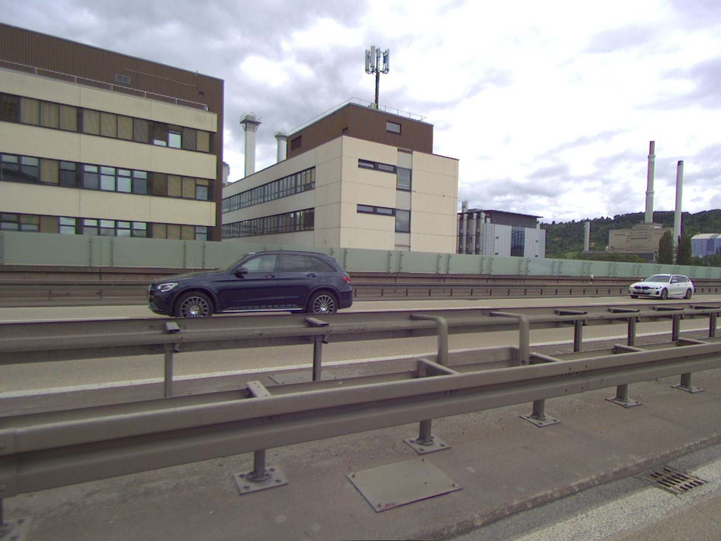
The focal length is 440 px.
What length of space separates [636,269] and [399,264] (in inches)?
825

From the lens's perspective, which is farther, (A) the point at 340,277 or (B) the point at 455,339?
(A) the point at 340,277

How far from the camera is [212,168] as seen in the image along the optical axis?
42.5 meters

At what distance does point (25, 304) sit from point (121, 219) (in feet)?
94.2

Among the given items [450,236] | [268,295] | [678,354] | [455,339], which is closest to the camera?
[678,354]

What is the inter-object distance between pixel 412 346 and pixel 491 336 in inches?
76.4

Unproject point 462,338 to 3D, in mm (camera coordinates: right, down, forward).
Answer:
(1792, 1144, 7673)

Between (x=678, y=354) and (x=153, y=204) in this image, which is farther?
(x=153, y=204)

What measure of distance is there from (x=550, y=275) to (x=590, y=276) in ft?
13.8

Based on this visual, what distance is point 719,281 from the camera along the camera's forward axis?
3598cm

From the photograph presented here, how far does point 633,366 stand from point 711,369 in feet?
9.75

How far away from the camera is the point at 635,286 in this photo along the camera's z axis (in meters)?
25.5

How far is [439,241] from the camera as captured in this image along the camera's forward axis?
4746 centimetres

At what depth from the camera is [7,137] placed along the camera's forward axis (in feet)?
114

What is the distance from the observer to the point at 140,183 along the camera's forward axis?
139 feet

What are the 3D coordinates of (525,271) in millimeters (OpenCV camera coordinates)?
(9827, 56, 25701)

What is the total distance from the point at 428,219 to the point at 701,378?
136 ft

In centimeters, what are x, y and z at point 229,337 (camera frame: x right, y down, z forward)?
(-125, 62, 435)

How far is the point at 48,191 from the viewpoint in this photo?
119ft

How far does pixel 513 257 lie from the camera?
25165mm

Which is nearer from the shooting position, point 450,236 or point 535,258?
point 535,258

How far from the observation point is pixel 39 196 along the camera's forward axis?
35925 millimetres

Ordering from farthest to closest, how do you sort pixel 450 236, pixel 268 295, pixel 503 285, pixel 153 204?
pixel 450 236 > pixel 153 204 > pixel 503 285 > pixel 268 295
